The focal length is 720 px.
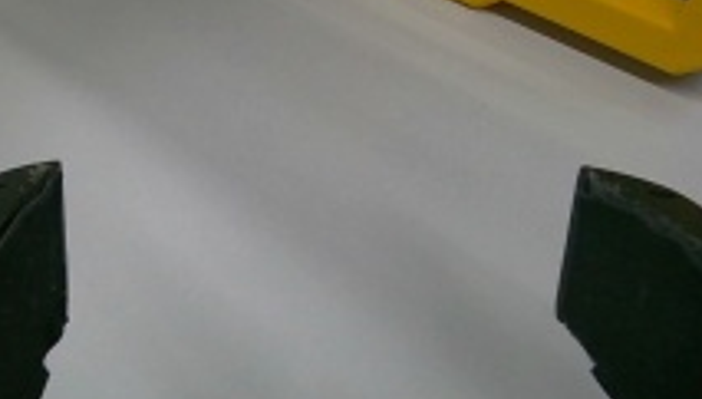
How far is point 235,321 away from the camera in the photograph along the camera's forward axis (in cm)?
17.7

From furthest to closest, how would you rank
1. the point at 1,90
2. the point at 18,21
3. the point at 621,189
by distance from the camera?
the point at 18,21, the point at 1,90, the point at 621,189

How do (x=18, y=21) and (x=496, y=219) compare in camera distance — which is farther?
(x=18, y=21)

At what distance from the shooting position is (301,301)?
0.596ft

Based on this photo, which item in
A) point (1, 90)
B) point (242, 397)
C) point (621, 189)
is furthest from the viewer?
point (1, 90)

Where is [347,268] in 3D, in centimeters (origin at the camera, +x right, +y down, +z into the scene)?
(-0.2, 1.8, 18.8)

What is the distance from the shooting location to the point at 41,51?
236 millimetres

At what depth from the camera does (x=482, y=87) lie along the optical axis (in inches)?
9.14

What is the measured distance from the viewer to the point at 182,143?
213 millimetres

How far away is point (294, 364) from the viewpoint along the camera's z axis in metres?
0.171

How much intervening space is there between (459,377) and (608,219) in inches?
3.28

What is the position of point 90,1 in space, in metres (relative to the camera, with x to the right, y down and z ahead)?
(-0.097, -0.074, 0.254)

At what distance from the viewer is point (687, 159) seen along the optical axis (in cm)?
21.6

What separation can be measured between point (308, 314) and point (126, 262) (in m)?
0.050

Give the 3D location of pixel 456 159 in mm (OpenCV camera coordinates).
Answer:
(29, -12, 213)

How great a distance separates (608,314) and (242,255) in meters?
0.109

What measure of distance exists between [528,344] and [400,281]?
0.033m

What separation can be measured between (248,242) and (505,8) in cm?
13.1

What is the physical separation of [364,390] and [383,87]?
101mm

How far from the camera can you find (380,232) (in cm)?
19.6

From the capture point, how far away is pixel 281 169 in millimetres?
207

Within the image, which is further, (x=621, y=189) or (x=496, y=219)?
(x=496, y=219)

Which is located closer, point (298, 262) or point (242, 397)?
point (242, 397)
